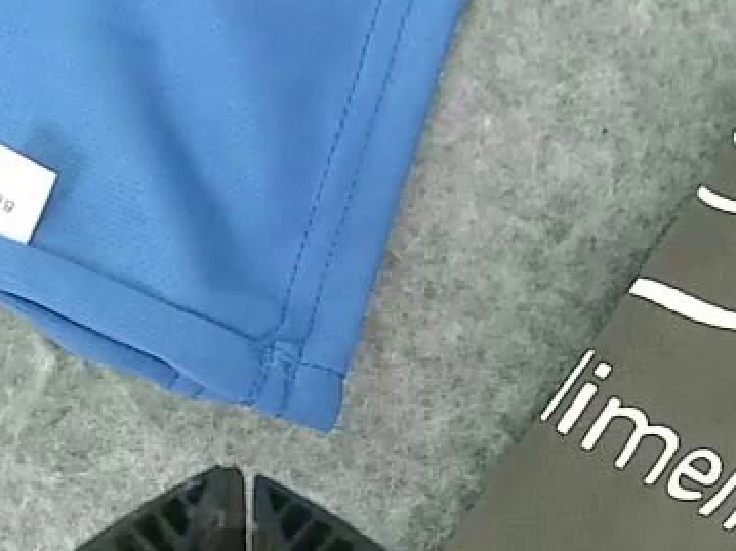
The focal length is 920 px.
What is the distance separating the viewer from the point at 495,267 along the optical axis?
21.4 cm

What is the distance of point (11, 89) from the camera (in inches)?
7.33

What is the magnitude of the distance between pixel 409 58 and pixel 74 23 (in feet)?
0.23

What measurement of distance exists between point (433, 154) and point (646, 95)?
50mm

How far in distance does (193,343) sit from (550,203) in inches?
3.39

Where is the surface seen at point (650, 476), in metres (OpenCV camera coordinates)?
(0.062, 0.044, 0.206)

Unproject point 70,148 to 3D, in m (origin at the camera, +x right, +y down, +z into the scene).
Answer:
(-0.061, -0.026, 0.188)

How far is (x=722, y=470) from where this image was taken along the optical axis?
0.21 meters

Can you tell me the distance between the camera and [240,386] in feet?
0.65

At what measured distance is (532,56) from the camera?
209 mm

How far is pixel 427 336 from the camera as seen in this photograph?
0.699 ft

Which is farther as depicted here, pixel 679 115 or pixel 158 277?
pixel 679 115

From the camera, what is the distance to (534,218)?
0.21 metres

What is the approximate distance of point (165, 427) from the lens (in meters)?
0.20

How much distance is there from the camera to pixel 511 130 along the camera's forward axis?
0.21 meters

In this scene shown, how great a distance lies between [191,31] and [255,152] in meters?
0.03

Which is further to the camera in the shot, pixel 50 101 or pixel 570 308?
pixel 570 308

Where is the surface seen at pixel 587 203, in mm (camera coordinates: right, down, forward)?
(50, -16, 215)

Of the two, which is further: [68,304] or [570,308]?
[570,308]

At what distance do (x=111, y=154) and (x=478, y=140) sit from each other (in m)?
0.08

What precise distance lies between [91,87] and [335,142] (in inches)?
2.03
